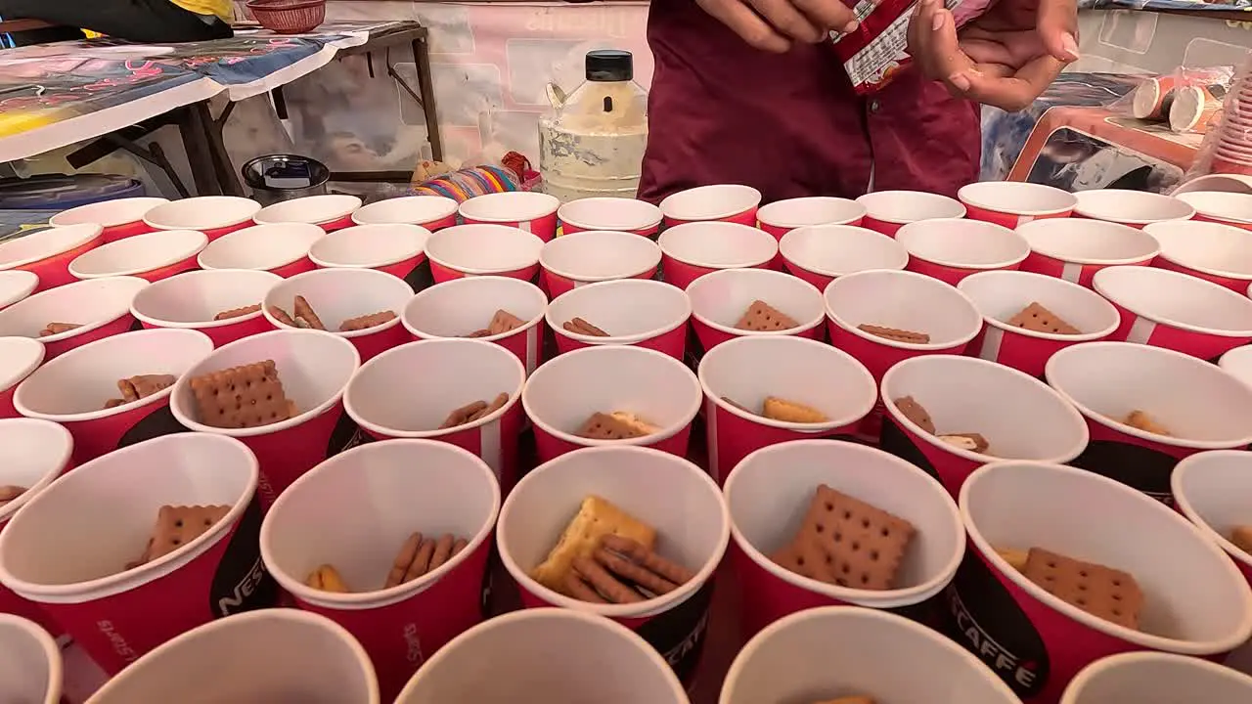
Q1. Can you tell me which is farther away, the surface at (9, 462) or the red paper cup seen at (546, 662)?
A1. The surface at (9, 462).

Q2. What is the Euclidean distance between the red paper cup seen at (546, 662) and the surface at (225, 405)?
A2. 16.8 centimetres.

Q3. i need the depth for the surface at (225, 405)
A3. 30.6 centimetres.

Q4. Any idea how far the surface at (118, 489) is from the surface at (9, 462)?
A4. 5.7 centimetres.

Q5. From where this photo was taken, how far away is the surface at (1031, 513)?
A5. 26.7 centimetres.

Q6. distance camera the surface at (118, 489)
A6. 27.3 centimetres.

